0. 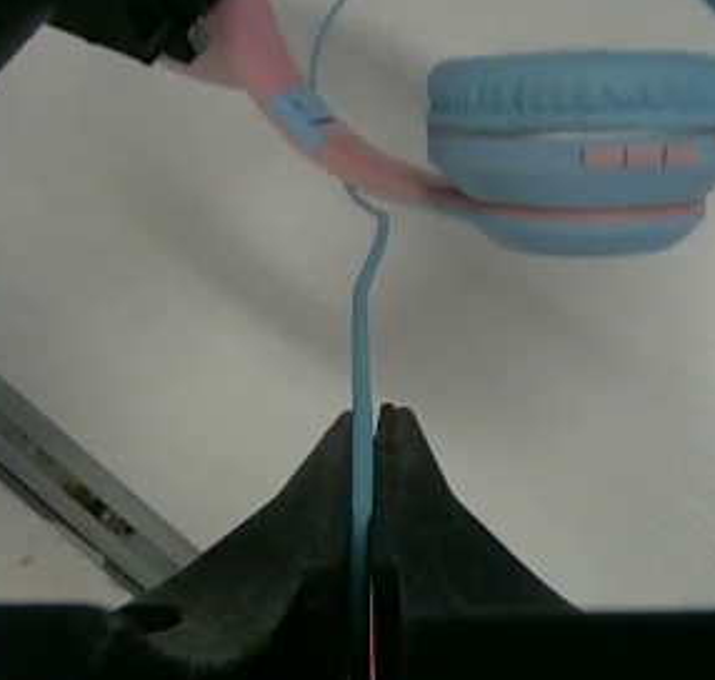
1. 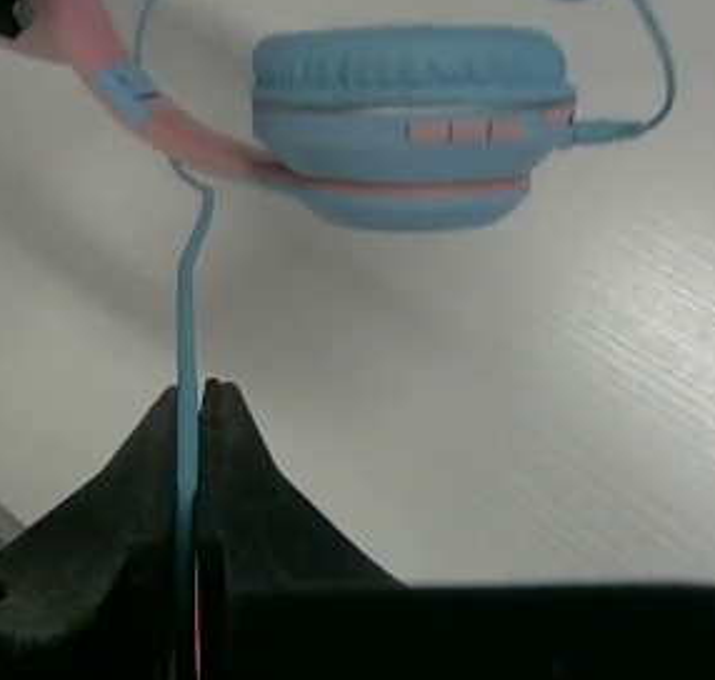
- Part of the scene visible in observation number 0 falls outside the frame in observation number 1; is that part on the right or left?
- Left
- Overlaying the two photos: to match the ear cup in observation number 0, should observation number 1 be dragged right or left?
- Right
